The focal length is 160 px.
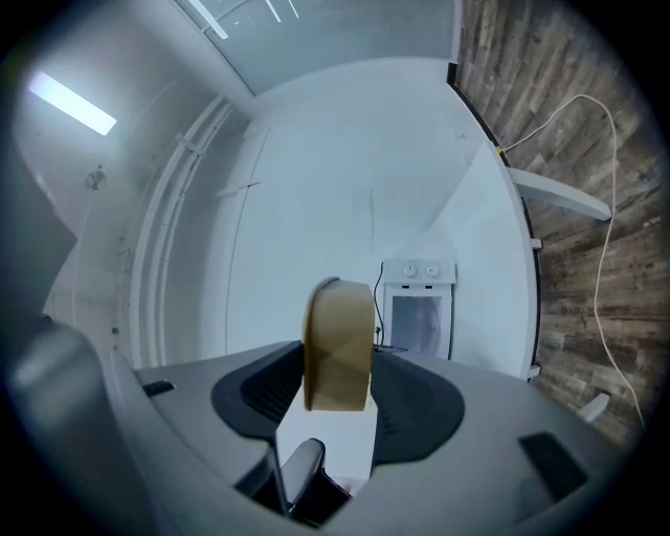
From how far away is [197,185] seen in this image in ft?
6.214

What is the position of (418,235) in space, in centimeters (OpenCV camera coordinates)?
(50.3, -18.5, 89.5)

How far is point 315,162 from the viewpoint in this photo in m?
1.226

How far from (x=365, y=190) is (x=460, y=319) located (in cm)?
96.0

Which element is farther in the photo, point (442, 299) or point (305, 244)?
point (305, 244)

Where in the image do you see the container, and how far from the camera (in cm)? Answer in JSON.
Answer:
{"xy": [337, 343], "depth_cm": 10.2}

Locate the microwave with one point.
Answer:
[419, 315]

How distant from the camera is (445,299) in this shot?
517mm

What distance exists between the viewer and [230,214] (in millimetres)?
1455

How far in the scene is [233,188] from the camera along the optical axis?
1.516m

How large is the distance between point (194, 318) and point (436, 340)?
225.7cm

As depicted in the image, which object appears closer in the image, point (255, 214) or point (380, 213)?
point (380, 213)

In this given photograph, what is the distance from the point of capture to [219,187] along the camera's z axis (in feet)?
5.396

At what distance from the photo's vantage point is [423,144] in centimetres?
96.3

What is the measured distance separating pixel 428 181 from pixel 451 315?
0.888 meters

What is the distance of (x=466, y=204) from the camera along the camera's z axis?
1.393 ft

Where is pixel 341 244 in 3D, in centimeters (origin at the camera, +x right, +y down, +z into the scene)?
(3.9, -13.8, 103.6)

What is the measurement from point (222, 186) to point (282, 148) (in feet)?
3.027

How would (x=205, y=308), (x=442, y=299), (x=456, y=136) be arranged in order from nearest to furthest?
1. (x=442, y=299)
2. (x=456, y=136)
3. (x=205, y=308)
